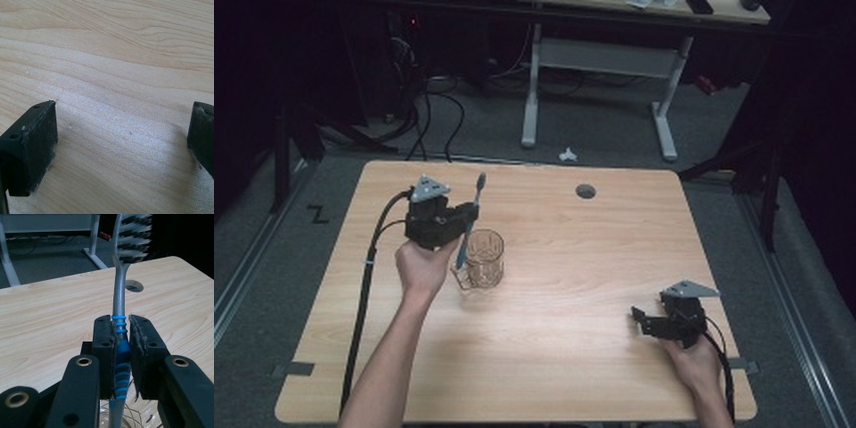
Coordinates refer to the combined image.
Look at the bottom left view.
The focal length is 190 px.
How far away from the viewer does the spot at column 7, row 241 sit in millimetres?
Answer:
Approximately 1803 millimeters
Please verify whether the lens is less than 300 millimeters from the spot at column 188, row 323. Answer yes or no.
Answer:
No
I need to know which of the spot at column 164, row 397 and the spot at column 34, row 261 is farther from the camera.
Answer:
The spot at column 34, row 261
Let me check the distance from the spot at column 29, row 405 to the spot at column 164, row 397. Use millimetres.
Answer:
Approximately 47 millimeters
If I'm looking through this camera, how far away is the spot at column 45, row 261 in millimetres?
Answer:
Approximately 1687 millimeters
